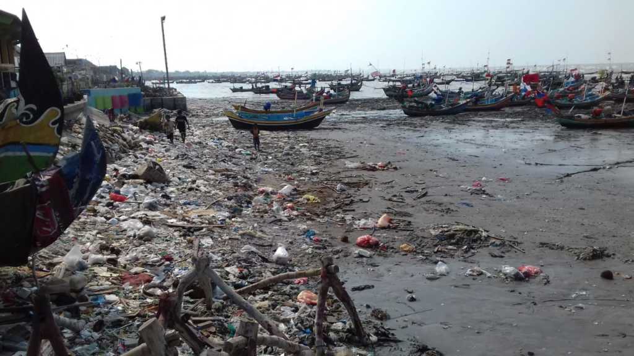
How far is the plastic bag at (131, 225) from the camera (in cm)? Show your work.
Edge pixels: (119, 225), (143, 224)
Actual span ≈ 33.2 cm
Apparent span = sqrt((143 - 119)^2 + (225 - 224)^2) = 24 px
Focal length ≈ 450 px
Depth = focal length * actual span / apparent span = 450 * 33.2 / 24 = 622.5 cm
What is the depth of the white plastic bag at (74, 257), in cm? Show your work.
Edge pixels: (80, 246), (66, 268)
Actual span ≈ 27.8 cm
Apparent span = sqrt((80 - 66)^2 + (268 - 246)^2) = 26 px
Depth = focal length * actual span / apparent span = 450 * 27.8 / 26 = 481.2 cm
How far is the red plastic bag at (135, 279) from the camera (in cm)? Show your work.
Edge pixels: (121, 280), (153, 278)
Actual span ≈ 33.5 cm
Apparent span = sqrt((153 - 121)^2 + (280 - 278)^2) = 32 px
Depth = focal length * actual span / apparent span = 450 * 33.5 / 32 = 471.1 cm
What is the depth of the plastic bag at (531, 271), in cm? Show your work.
Edge pixels: (520, 273), (540, 268)
Actual span ≈ 28.2 cm
Apparent span = sqrt((540 - 520)^2 + (273 - 268)^2) = 21 px
Depth = focal length * actual span / apparent span = 450 * 28.2 / 21 = 604.3 cm
